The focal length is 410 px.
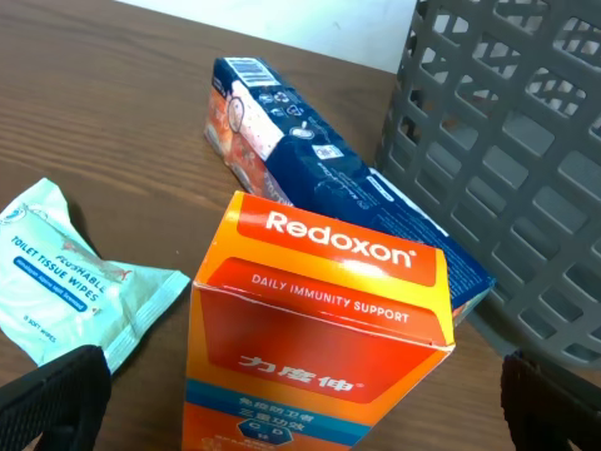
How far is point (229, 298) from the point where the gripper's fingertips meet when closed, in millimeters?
24

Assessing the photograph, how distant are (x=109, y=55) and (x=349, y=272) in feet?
1.457

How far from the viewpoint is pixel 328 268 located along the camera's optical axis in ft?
0.357

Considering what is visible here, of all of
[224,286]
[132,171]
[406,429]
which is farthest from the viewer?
[132,171]

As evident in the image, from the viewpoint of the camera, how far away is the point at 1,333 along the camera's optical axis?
0.713ft

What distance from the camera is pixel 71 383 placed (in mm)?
82

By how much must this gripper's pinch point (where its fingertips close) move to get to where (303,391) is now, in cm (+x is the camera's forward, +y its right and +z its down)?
(3.4, 0.1, 1.9)

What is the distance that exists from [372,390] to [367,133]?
1.199ft

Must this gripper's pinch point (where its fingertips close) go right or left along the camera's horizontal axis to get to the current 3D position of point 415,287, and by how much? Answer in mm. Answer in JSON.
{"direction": "right", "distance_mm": 31}

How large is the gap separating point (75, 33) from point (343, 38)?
0.332 m

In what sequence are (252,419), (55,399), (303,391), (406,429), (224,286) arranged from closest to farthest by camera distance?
1. (55,399)
2. (224,286)
3. (303,391)
4. (252,419)
5. (406,429)

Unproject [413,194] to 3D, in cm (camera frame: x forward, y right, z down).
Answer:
(29.6, 8.3, -2.2)

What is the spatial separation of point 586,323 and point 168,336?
23.2 cm

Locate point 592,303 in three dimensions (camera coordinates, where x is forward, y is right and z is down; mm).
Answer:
(205, 150, 40)

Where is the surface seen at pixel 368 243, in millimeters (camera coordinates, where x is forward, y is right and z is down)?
(119, 20, 5)

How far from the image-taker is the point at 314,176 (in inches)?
10.20

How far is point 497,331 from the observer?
0.912 ft

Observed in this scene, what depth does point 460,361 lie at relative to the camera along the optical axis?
270mm

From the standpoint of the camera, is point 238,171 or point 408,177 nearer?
point 408,177

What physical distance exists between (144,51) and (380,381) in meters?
0.469

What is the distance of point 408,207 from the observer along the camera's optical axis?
10.00 inches

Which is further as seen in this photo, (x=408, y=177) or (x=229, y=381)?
(x=408, y=177)

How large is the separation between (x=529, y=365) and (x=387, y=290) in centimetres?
3.7

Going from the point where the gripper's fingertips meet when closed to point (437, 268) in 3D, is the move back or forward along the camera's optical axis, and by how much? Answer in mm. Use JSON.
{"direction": "forward", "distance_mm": 23}

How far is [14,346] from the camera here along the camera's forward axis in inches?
8.43

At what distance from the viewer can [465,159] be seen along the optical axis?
0.816ft
